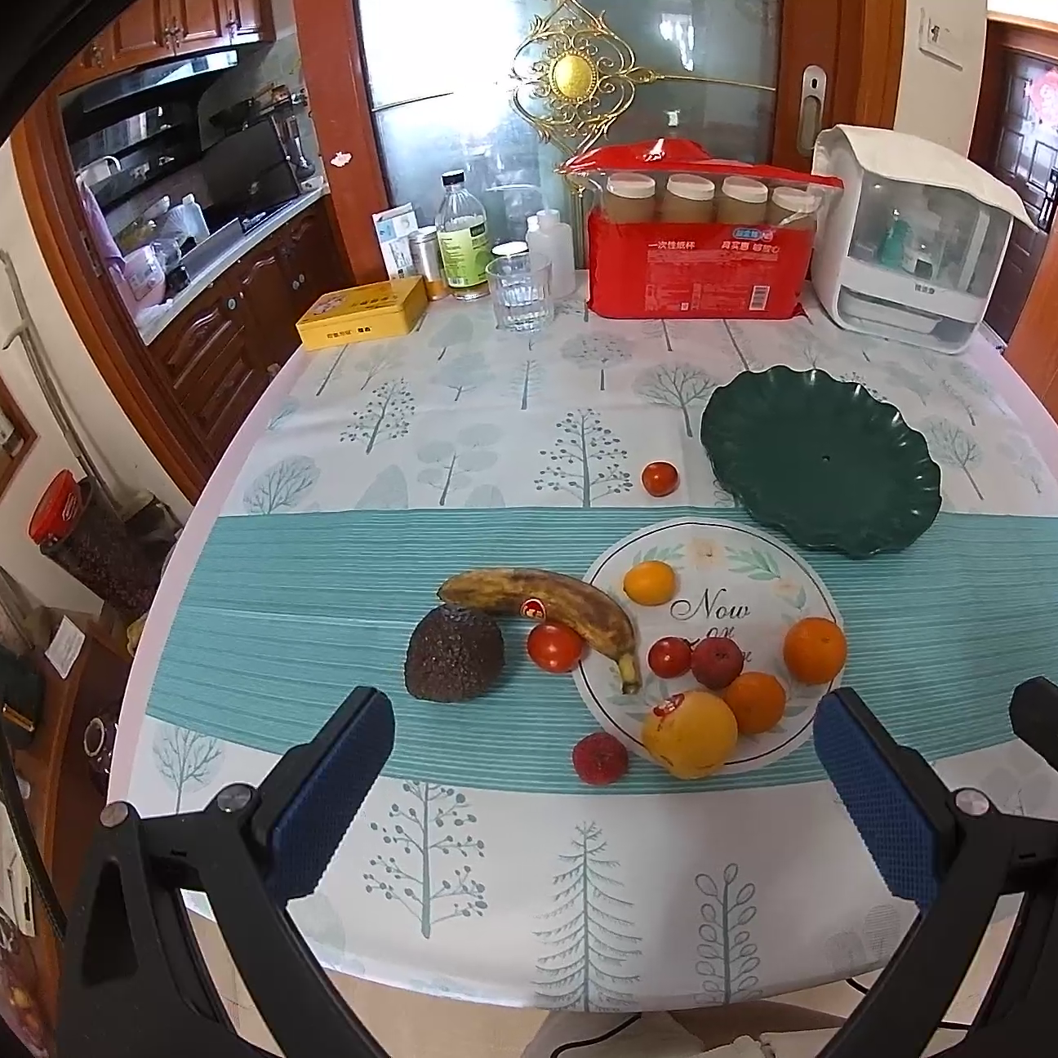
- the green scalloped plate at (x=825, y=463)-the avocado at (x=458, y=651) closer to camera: The avocado
